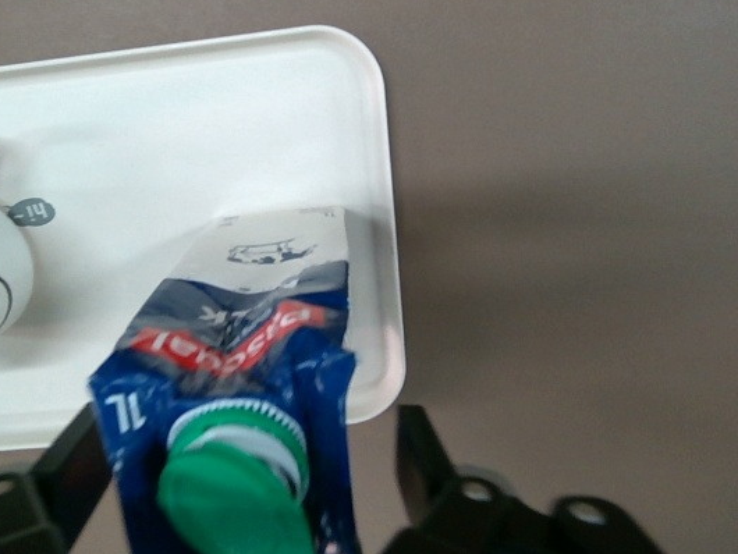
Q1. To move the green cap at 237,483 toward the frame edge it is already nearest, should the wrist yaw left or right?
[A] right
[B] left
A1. A

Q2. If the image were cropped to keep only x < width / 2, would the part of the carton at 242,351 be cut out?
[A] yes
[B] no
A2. B

